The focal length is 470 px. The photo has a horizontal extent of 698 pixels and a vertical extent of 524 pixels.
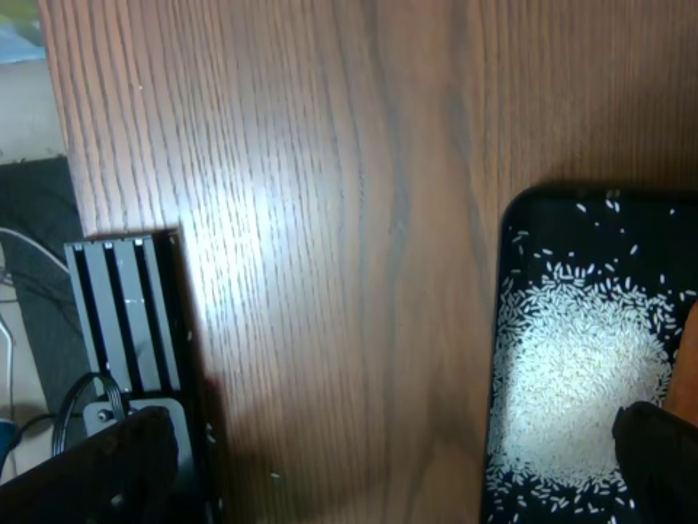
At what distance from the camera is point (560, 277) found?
28.7 cm

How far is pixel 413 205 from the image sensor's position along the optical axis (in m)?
0.296

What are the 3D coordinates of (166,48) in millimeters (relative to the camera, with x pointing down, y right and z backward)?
(-131, -111, -300)

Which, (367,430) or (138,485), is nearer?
(138,485)

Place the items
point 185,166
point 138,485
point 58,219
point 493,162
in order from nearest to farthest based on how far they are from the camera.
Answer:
1. point 138,485
2. point 493,162
3. point 185,166
4. point 58,219

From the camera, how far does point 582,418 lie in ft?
0.987

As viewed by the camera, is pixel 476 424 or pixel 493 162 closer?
pixel 493 162

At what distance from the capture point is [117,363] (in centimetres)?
32.6

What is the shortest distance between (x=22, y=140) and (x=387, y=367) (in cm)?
102.2

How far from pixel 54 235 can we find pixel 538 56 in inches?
41.51

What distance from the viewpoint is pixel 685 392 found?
272mm

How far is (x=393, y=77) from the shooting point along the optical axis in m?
0.283

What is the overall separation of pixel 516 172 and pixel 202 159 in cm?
19.8

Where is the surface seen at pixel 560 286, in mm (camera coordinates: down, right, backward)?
(15, 134, -288)

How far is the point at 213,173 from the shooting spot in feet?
1.021

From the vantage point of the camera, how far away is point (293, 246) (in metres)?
0.313

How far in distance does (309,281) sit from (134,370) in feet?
0.428
